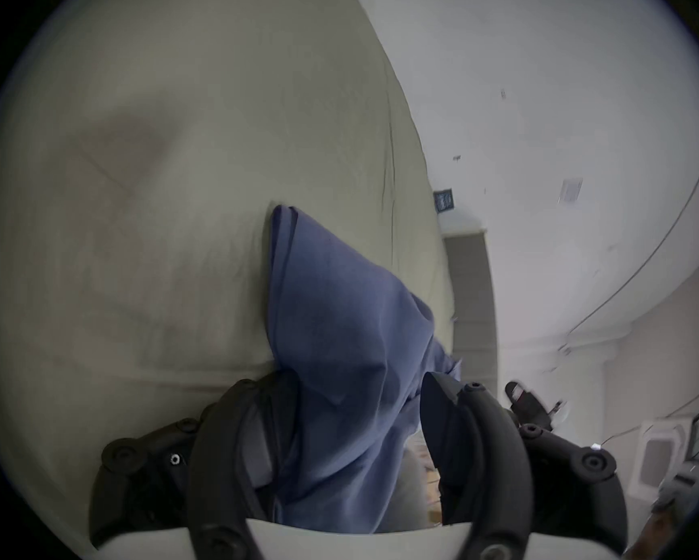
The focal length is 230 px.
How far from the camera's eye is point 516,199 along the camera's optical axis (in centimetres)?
115.2

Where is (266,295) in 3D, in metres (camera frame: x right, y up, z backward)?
(-0.046, -0.009, -0.122)

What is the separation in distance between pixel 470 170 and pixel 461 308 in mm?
793

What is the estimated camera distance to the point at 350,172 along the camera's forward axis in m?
0.235

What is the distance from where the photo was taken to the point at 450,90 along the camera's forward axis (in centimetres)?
71.4

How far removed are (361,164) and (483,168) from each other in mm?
1169

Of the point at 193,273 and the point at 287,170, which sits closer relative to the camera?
the point at 193,273

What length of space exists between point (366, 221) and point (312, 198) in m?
0.112

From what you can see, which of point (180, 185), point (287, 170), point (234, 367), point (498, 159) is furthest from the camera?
point (498, 159)

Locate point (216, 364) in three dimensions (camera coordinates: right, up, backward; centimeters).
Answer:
(-6.1, -3.8, -8.9)

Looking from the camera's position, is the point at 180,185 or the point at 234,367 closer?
the point at 180,185

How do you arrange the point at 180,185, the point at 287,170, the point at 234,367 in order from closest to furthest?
the point at 180,185 < the point at 234,367 < the point at 287,170

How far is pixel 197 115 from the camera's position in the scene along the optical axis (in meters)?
0.077

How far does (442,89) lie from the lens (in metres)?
0.721

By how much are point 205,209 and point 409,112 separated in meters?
1.127

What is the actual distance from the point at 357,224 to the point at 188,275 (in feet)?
0.619

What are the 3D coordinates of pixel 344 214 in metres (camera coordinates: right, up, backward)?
(-0.005, 0.064, -0.217)

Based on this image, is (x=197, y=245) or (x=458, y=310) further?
(x=458, y=310)

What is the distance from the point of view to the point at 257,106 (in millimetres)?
113

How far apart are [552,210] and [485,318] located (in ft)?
3.148

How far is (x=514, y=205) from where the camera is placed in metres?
1.200

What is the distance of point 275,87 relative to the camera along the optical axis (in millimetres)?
124

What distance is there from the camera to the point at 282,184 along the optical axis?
139mm
